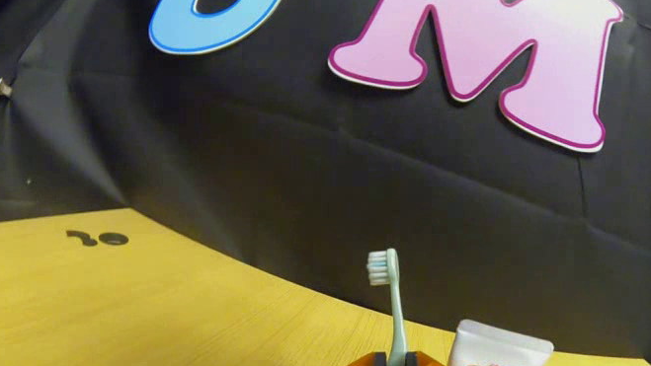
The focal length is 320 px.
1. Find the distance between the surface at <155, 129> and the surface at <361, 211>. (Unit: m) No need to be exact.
about 0.41 meters
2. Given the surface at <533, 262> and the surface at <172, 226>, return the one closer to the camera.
the surface at <533, 262>
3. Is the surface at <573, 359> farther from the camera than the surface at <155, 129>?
no
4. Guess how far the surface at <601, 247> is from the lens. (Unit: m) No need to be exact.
about 0.29 meters
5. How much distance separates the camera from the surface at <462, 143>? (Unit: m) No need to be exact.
about 0.34 meters
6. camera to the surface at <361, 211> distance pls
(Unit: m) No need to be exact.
about 0.40 meters
